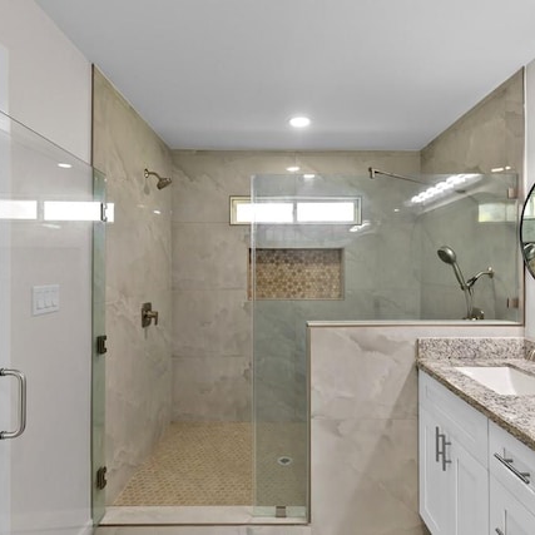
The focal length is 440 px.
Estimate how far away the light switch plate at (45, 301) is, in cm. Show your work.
Endpoints: (45, 284), (45, 313)
Real span ≈ 11.4 cm
Span in pixels = 313 − 284 = 29 px
Distance from the camera = focal length × real span / span in pixels = 440 × 11.4 / 29 = 173.0 cm
